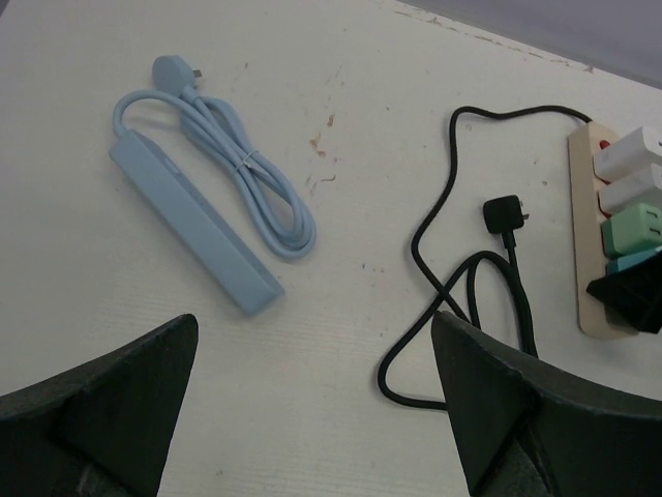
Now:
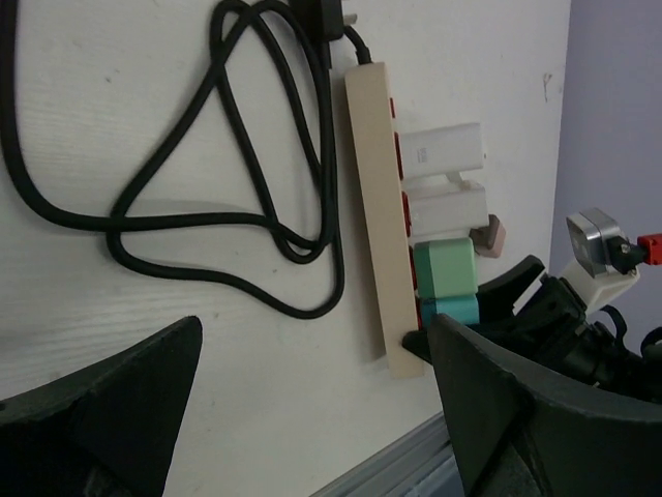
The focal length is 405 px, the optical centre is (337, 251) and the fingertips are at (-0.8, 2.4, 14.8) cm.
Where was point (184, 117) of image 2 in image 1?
[421, 319]
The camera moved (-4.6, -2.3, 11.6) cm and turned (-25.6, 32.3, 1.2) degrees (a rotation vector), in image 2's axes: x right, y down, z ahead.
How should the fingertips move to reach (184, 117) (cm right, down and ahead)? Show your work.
Same point in image 1: (421, 319)
Lens distortion: too large to triangulate
Estimated depth ≈ 21.5 cm
Right of the camera = (x − centre x) × depth / focal length = (184 − 337) × 21.5 / 405 = -8.1 cm
Down from the camera = (y − centre y) × depth / focal length = (117 − 251) × 21.5 / 405 = -7.1 cm
From the fingertips = (right, down, depth) − fingertips = (-8.1, -7.1, 21.5) − (-0.8, 2.4, 14.8) = (-7.3, -9.5, 6.7) cm
Between the fingers? no
